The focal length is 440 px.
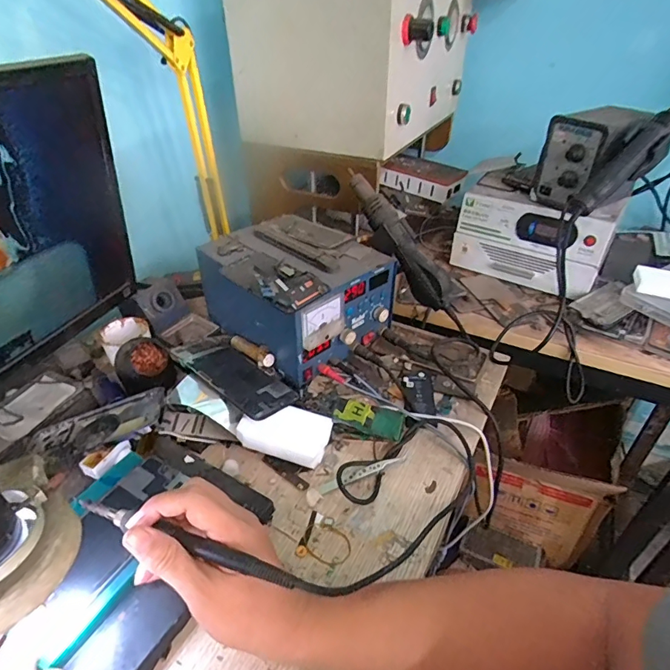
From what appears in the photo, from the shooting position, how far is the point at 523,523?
1035mm

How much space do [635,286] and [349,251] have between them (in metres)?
0.468

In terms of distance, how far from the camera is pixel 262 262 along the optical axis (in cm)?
57.8

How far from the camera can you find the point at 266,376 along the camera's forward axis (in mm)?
564

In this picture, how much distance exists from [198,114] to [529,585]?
71.2cm

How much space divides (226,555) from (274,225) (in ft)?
1.582

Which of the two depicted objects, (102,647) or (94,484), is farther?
(94,484)

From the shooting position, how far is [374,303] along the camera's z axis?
0.611 metres

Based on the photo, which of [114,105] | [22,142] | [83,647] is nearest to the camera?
[83,647]

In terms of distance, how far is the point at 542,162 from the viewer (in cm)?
67.8

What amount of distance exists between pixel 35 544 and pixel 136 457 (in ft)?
0.645

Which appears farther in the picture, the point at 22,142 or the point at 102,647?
the point at 22,142

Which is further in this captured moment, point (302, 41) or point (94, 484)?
point (302, 41)

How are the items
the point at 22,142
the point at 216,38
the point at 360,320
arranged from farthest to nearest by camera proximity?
the point at 216,38 > the point at 360,320 > the point at 22,142

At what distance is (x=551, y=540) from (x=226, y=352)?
900mm

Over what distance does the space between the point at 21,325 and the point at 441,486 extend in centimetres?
50.6

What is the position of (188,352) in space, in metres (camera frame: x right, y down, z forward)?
(-0.200, 0.024, 0.605)

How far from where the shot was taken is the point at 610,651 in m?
0.312

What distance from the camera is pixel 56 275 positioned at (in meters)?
0.529

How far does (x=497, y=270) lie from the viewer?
81.1 centimetres

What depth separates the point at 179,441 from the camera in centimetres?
51.3

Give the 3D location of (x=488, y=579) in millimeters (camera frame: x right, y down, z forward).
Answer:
(119, 189, 343)

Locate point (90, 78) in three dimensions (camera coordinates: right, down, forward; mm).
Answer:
(-263, -276, 476)
